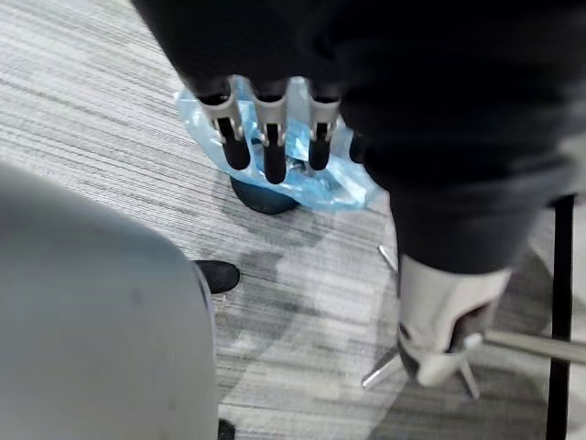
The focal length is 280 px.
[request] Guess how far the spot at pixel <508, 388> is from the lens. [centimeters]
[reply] 72.2 centimeters.
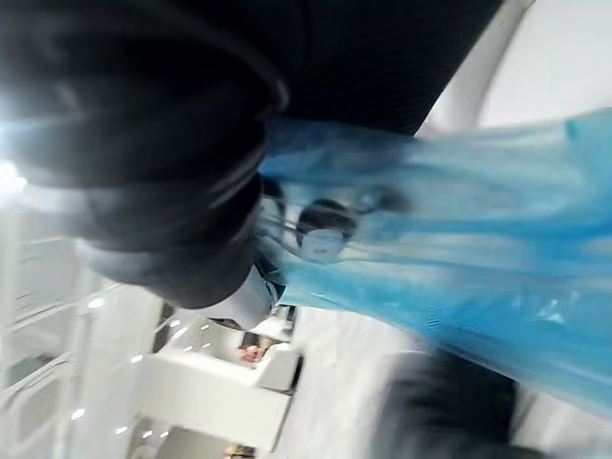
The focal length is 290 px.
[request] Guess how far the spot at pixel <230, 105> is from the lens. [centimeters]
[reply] 4.5 centimeters.
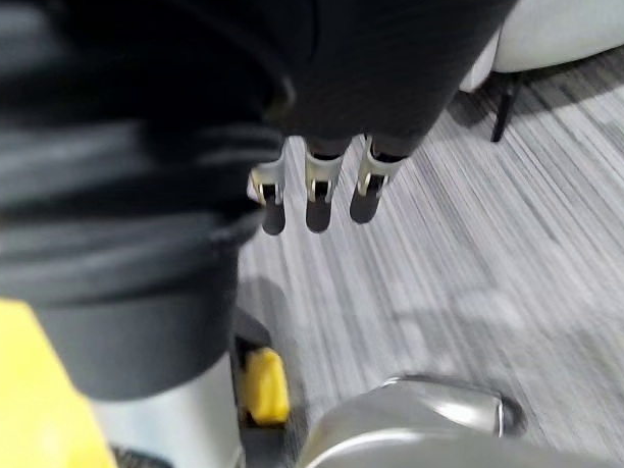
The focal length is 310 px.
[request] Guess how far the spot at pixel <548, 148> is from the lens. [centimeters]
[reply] 61.0 centimeters.
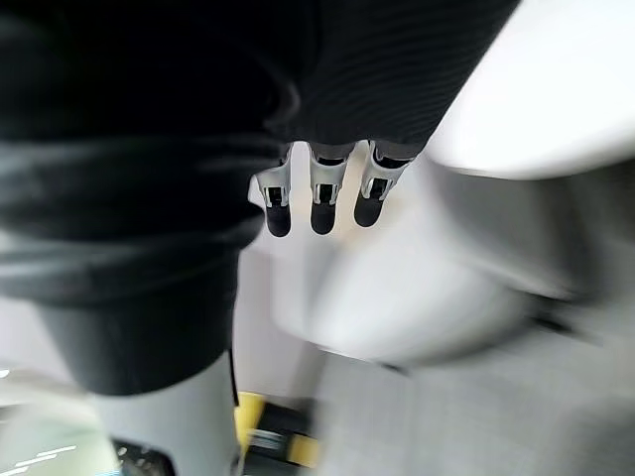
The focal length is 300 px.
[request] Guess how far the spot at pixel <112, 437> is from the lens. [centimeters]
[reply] 6.8 centimeters.
